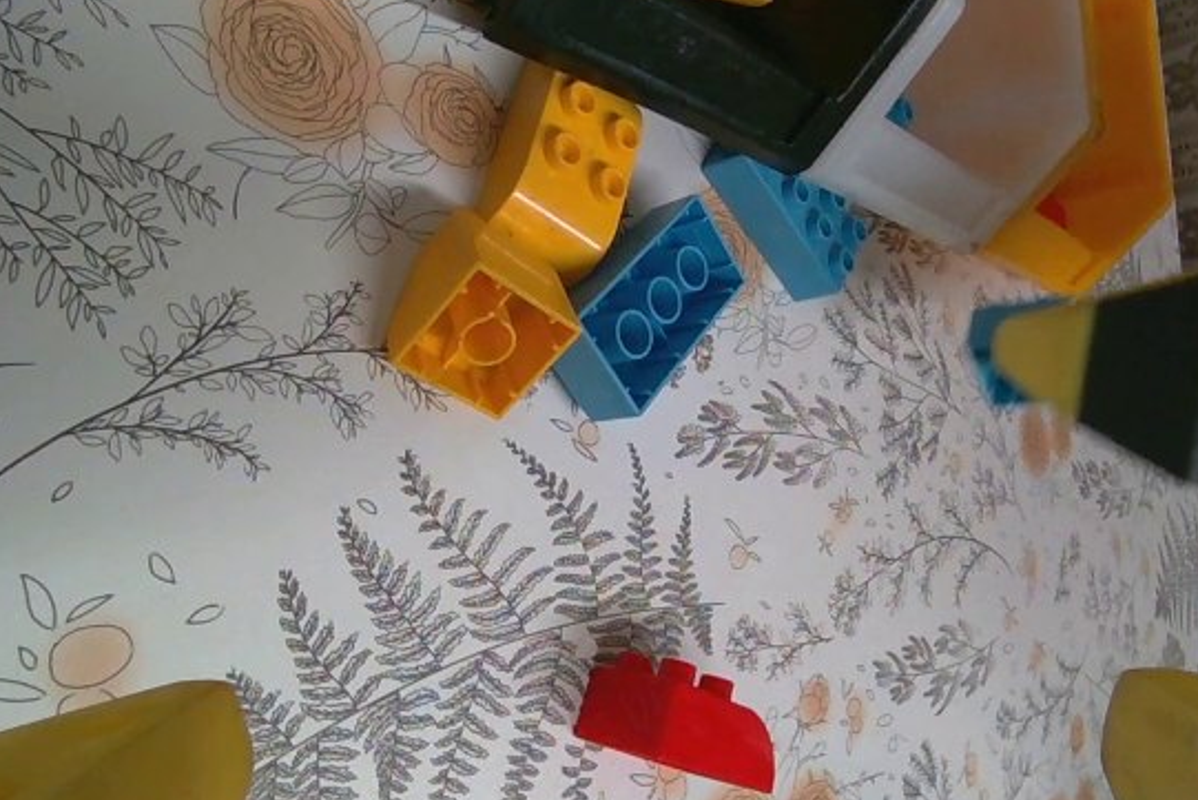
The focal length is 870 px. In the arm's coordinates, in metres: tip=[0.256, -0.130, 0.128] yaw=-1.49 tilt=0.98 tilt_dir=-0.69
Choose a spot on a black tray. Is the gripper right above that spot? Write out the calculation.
Black tray: at (840, 9)
Spot straight below the gripper: (261, 648)
Gap right in the picture: about 0.139 m
Gap up in the picture: about 0.182 m
Picture right, in the arm's axes = (cos(yaw), sin(yaw)) = (cos(-1.49), sin(-1.49)) = (0.081, -0.997)
Picture up, in the arm's axes = (-sin(yaw), cos(yaw)) = (0.997, 0.081)
Move = gap right * picture right + gap up * picture up = 0.139 * (0.081, -0.997) + 0.182 * (0.997, 0.081) = (0.193, -0.124) m
New position = tip + move = (0.256, -0.130) + (0.193, -0.124) = (0.449, -0.254) m
Distance to move = sqrt(0.193^2 + (-0.124)^2) = 0.229 m
Lined up (within 0.02 m)? 0.229 >= 0.02, so no
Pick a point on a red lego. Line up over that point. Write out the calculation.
Red lego: at (674, 716)
Spot straight below the gripper: (261, 648)
Gap right in the picture: about 0.089 m
Gap up in the picture: about -0.021 m
Picture right, in the arm's axes = (cos(yaw), sin(yaw)) = (cos(-1.49), sin(-1.49)) = (0.081, -0.997)
Picture up, in the arm's axes = (-sin(yaw), cos(yaw)) = (0.997, 0.081)
Move = gap right * picture right + gap up * picture up = 0.089 * (0.081, -0.997) + (-0.021) * (0.997, 0.081) = (-0.014, -0.090) m
New position = tip + move = (0.256, -0.130) + (-0.014, -0.090) = (0.242, -0.220) m
Distance to move = sqrt((-0.014)^2 + (-0.090)^2) = 0.091 m
Lined up already (within 0.02 m)? 0.091 >= 0.02, so no
